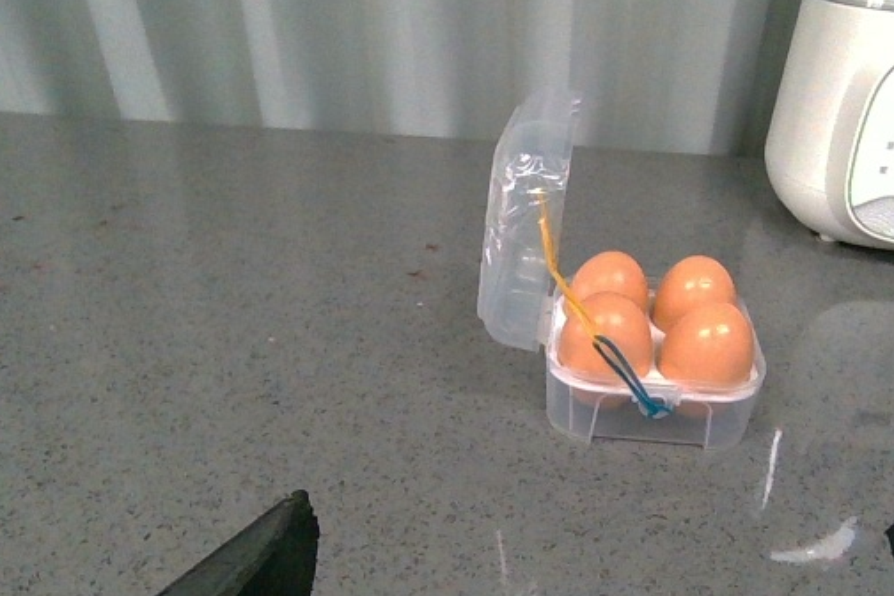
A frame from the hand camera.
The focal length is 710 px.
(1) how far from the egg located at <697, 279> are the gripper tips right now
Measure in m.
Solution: The straight-line distance between the gripper tips and the egg located at <697, 279> is 0.260 m.
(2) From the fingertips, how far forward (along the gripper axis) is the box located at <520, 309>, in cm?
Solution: Looking down the gripper's axis, the fingertips are behind the box located at <520, 309> by 19.8 cm.
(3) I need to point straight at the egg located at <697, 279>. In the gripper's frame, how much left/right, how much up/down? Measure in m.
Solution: The sideways and vertical offset from the gripper's axis to the egg located at <697, 279> is 0.068 m to the right and 0.065 m down.
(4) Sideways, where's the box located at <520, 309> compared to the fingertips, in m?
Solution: The TCP must translate sideways to align with the box located at <520, 309>, by 0.017 m to the left.
